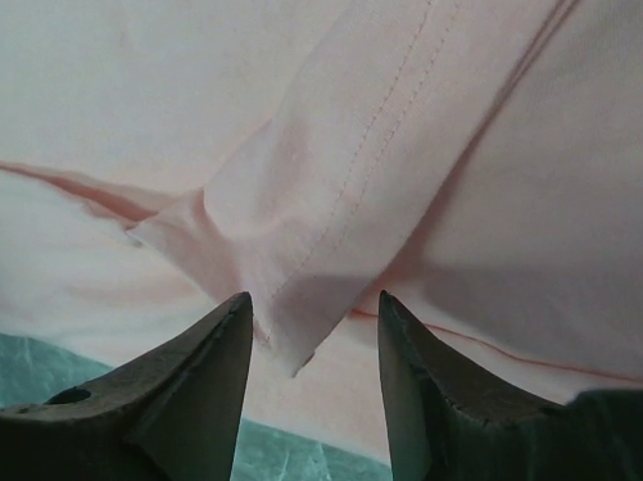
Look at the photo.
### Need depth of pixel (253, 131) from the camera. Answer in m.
0.180

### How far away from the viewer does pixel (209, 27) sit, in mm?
175

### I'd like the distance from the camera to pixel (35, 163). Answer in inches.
10.8

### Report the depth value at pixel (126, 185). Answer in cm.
23.4

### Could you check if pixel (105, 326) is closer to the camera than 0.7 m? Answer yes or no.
Yes

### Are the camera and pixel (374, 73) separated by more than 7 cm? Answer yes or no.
Yes

